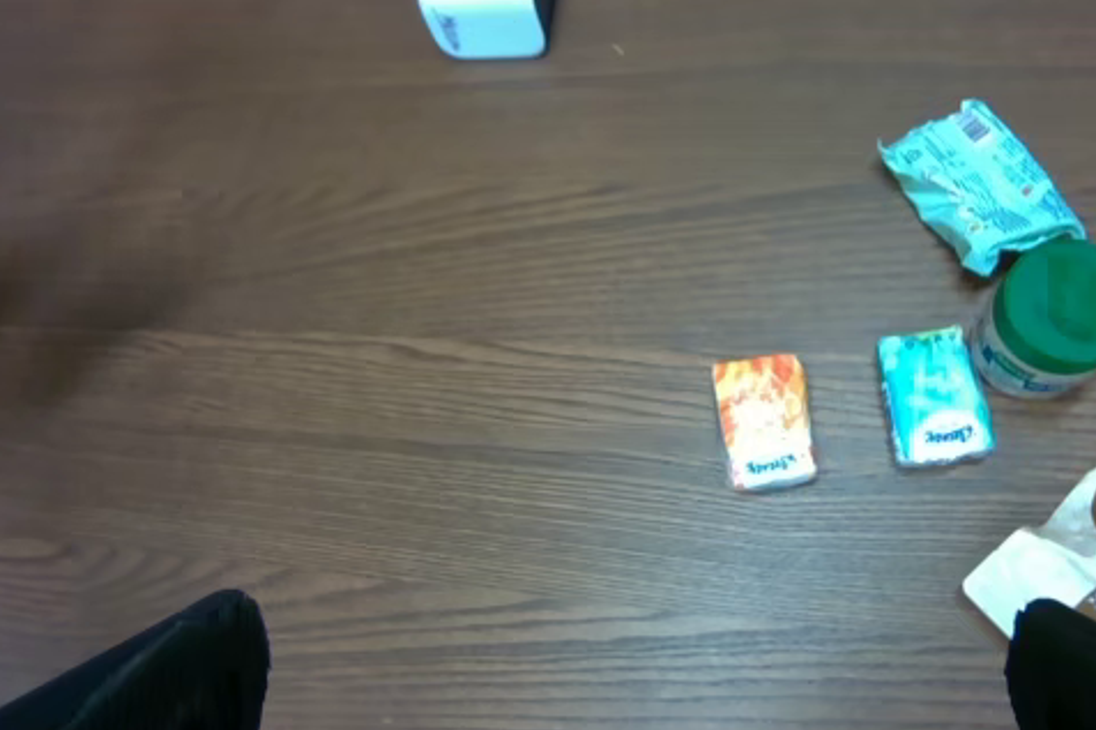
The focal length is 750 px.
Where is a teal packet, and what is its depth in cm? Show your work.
Pixel: (986, 199)
Edges: (931, 228), (1030, 157)
Span in the image = sqrt((1030 - 931)^2 + (228 - 157)^2) = 122 px
Real span: about 7.1 cm
Distance = focal length * real span / span in the image = 750 * 7.1 / 122 = 43.6 cm
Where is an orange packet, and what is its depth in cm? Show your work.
Pixel: (760, 383)
Edges: (756, 357), (774, 487)
Span in the image = sqrt((774 - 756)^2 + (487 - 357)^2) = 131 px
Real span: about 7.7 cm
Distance = focal length * real span / span in the image = 750 * 7.7 / 131 = 44.1 cm
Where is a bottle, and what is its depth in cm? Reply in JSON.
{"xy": [1058, 325], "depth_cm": 36.4}
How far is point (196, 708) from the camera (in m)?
0.081
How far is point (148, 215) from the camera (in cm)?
60.4
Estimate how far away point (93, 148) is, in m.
0.638
